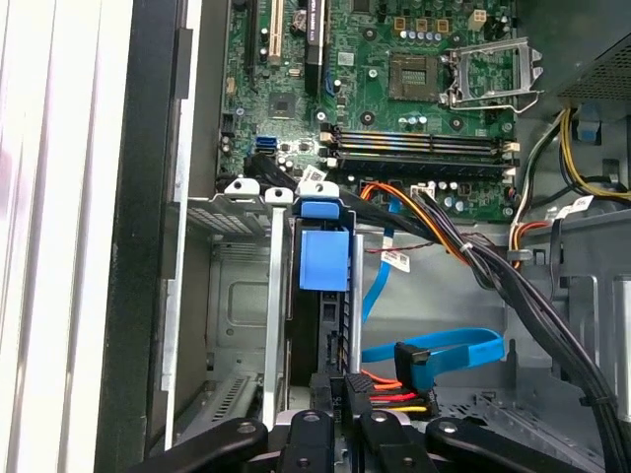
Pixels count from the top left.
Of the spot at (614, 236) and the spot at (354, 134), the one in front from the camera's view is the spot at (614, 236).
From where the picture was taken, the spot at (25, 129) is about 13.1 inches away.
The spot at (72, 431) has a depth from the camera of 12.2 inches.
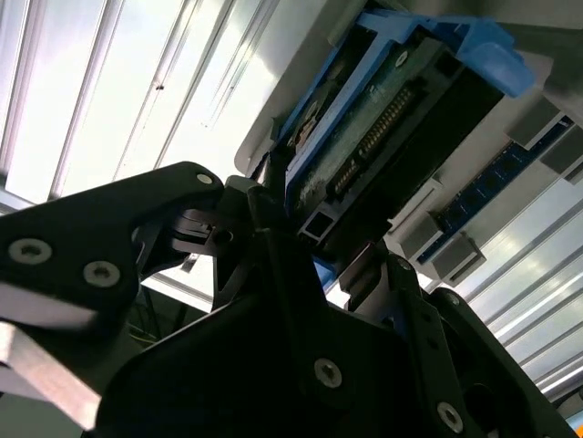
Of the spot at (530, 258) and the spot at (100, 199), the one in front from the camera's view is the spot at (100, 199).
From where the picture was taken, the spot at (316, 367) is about 2.6 inches away.
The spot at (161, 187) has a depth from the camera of 3.8 inches.
